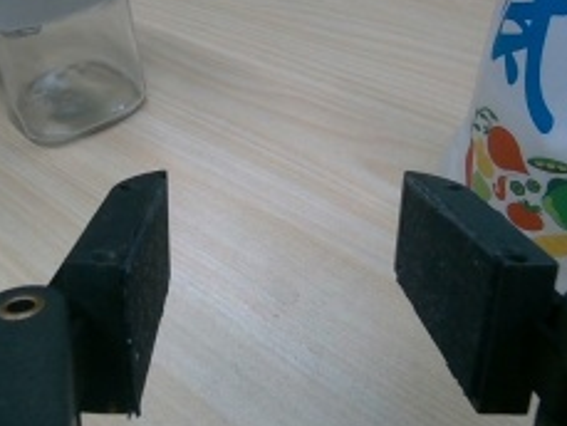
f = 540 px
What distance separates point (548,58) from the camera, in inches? 5.4
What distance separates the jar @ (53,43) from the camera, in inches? 9.8
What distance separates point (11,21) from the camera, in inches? 9.2
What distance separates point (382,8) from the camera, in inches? 14.6
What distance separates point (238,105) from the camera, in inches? 11.5
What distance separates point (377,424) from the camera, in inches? 7.1
